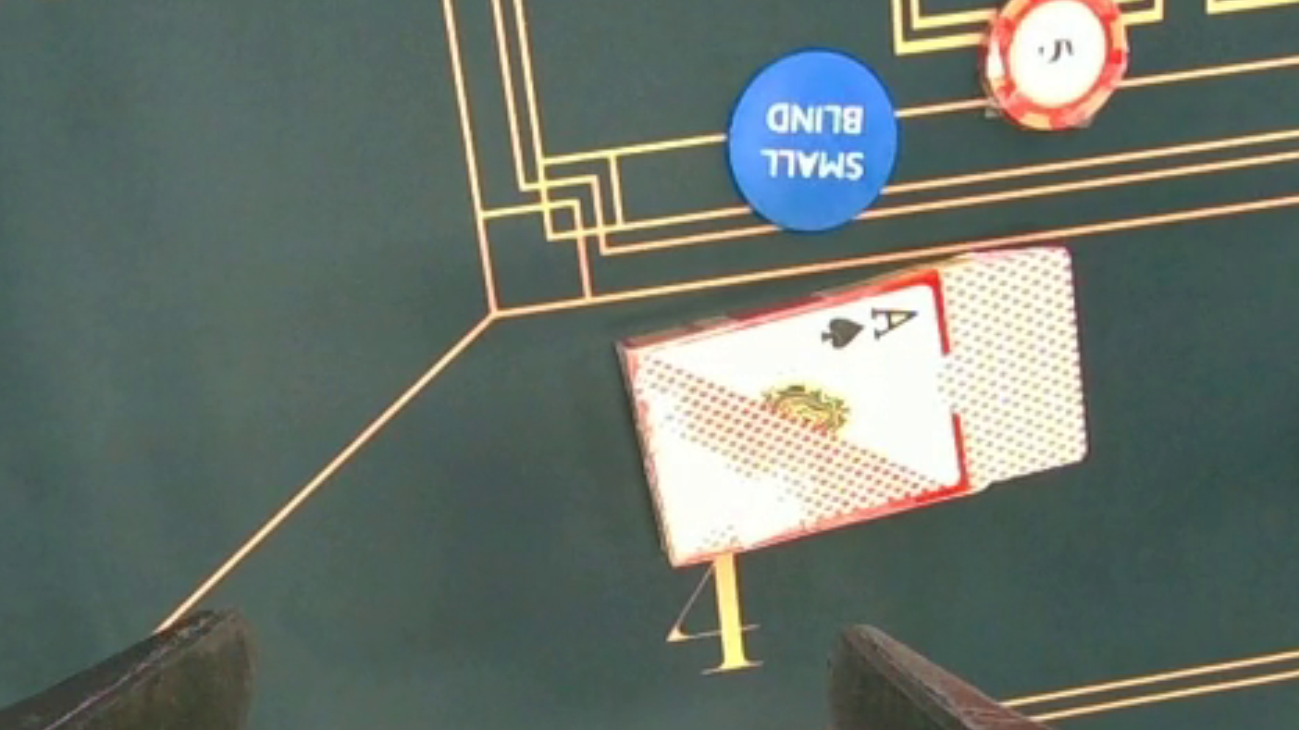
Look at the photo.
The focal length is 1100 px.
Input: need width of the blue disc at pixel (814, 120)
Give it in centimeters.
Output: 4.9 cm
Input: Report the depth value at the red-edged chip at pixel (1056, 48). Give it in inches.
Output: 11.9 in
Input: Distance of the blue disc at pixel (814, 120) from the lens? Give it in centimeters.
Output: 30.5 cm
